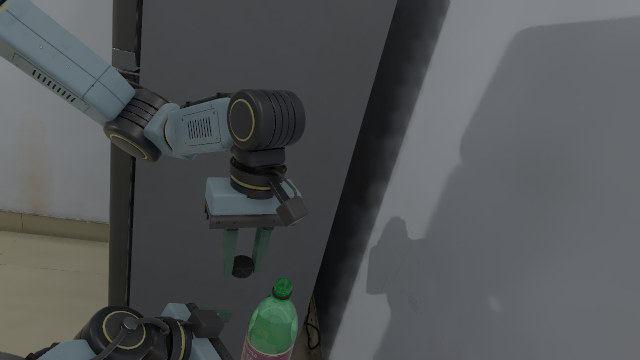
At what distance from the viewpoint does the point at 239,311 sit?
1.02 metres

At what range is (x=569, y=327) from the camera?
396mm

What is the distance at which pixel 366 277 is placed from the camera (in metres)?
0.97

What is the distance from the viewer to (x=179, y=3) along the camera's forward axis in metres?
0.69

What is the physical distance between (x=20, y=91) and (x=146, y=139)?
1122mm

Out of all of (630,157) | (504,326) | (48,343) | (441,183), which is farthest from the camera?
(48,343)

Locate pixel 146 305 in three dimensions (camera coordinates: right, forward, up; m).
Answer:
(-0.452, 0.971, -0.327)

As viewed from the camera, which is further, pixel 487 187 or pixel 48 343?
pixel 48 343

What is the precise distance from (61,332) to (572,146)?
1.44m

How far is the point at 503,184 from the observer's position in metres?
0.53

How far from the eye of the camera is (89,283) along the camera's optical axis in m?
1.39

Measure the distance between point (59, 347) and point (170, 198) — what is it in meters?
0.54

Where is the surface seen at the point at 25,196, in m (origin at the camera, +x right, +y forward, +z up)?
(-1.178, 1.492, -0.066)

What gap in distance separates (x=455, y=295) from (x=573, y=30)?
403 mm

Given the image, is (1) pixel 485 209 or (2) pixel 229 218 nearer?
(2) pixel 229 218

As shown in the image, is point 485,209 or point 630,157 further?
point 485,209

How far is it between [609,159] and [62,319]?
150.2cm

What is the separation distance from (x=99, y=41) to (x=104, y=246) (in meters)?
0.83

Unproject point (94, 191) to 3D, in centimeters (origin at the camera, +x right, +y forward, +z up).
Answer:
(-91.9, 152.0, -4.7)

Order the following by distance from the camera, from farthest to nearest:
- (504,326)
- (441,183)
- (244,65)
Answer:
(244,65)
(441,183)
(504,326)

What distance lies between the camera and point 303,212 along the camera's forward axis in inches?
15.76

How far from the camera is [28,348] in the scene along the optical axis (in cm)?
111.4

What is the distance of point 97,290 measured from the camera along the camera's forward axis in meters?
1.37
